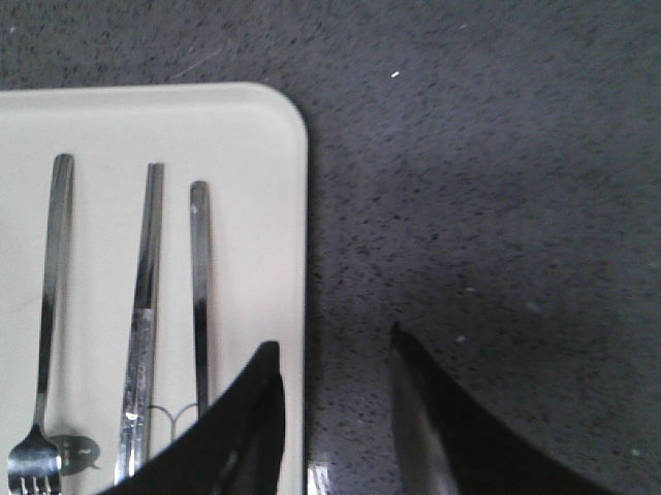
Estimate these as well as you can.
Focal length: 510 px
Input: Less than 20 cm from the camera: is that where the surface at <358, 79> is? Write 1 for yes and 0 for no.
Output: 0
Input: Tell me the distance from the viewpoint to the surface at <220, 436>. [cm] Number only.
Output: 7.6
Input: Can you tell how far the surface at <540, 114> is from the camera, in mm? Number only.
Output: 270
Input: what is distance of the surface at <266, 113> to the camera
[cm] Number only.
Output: 26.7
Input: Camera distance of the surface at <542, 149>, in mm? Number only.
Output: 266
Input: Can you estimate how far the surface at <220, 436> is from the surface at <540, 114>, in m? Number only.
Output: 0.251
